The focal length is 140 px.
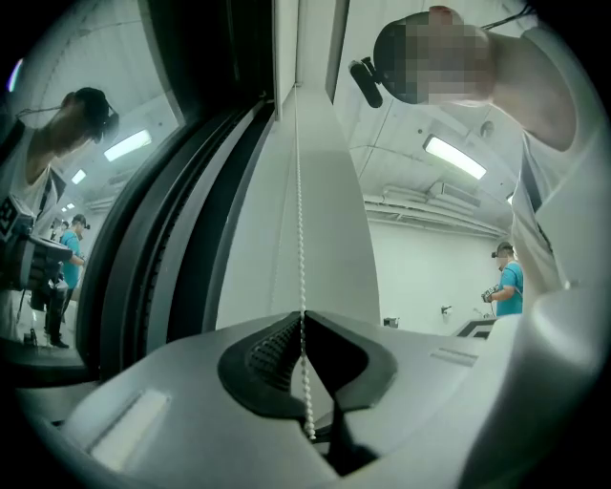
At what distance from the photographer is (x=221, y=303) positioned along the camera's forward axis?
174 millimetres

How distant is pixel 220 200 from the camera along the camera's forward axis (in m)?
0.200

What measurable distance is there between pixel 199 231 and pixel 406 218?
114.12 inches

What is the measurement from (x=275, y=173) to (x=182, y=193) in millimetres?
183

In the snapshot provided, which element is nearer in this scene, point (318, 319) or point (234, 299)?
point (318, 319)

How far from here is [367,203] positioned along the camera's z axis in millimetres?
1907

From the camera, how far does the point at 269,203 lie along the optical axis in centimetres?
24.7

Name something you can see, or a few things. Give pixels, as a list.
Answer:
- bead chain (300, 190)

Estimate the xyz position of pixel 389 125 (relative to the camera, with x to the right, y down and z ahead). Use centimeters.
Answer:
(92.5, -126.7, 115.5)

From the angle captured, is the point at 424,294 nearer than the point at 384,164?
No

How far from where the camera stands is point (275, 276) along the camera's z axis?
196 mm

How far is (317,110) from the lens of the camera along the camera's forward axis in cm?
46.8

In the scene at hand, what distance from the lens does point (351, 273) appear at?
7.99 inches

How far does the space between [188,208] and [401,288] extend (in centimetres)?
253.5

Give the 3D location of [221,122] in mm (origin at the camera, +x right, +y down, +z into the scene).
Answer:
(-172, -253, 225)

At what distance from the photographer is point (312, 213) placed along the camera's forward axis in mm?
244

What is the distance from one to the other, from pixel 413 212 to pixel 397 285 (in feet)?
3.925

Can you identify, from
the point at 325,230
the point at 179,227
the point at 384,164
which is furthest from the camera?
the point at 384,164
